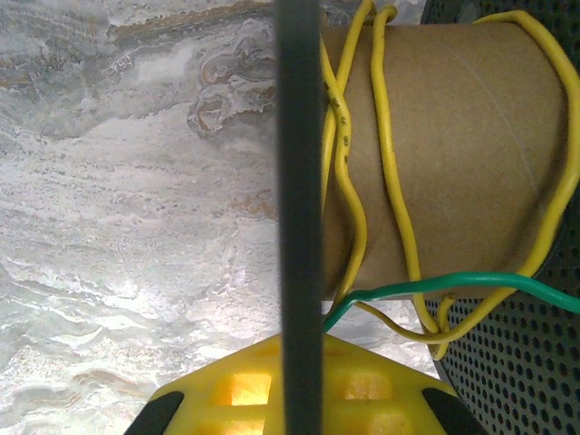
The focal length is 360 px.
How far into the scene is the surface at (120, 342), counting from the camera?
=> About 26.5cm.
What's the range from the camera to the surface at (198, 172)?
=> About 22.6cm.
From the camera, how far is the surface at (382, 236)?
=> About 10.9cm.
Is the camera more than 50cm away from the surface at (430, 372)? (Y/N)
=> N.
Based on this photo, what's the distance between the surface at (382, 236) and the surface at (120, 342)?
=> About 23.8cm.
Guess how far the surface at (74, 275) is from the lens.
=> About 24.2cm.
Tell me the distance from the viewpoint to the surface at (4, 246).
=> About 23.1cm.
